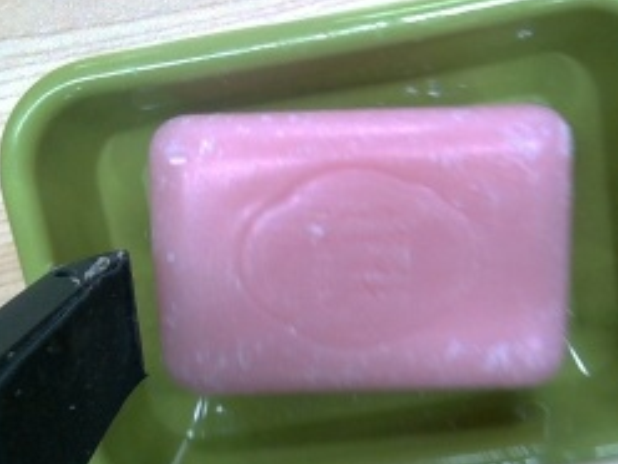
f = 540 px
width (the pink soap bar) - 5 centimetres.
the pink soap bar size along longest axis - 7 centimetres.
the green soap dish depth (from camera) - 10 centimetres.
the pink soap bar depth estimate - 9 centimetres.
